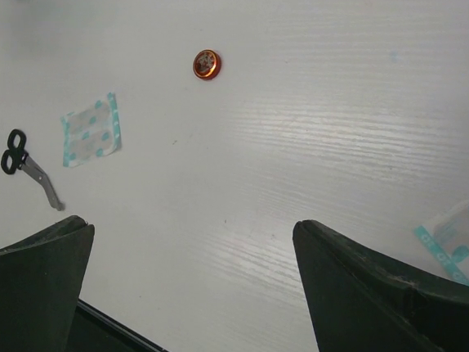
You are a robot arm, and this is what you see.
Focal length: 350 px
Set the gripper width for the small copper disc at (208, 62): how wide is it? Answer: around 2.6 centimeters
